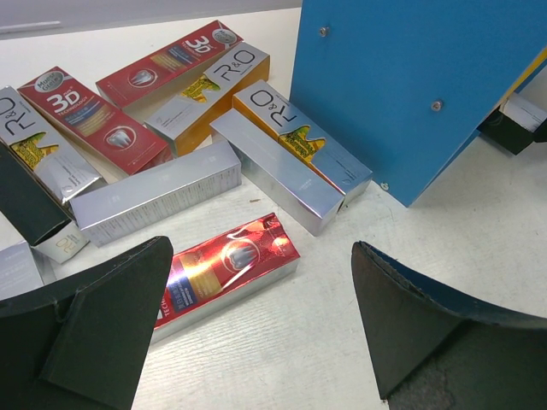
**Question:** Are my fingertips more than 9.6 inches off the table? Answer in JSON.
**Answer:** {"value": false}

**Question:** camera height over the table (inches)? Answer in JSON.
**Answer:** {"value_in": 13.1}

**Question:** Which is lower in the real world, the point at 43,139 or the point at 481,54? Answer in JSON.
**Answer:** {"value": "point at 43,139"}

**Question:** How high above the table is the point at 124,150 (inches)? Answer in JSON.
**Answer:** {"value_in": 1.5}

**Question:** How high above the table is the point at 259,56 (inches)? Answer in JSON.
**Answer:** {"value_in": 1.6}

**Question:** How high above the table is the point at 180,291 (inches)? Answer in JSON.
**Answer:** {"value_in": 1.6}

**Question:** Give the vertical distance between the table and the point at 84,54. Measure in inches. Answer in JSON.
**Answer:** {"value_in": 0.0}

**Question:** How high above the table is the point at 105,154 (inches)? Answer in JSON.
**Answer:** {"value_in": 1.6}

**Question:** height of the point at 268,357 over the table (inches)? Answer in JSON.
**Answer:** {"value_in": 0.0}

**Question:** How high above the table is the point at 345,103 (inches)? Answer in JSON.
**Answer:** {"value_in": 2.9}

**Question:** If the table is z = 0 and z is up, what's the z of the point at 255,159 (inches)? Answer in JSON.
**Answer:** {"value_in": 1.6}

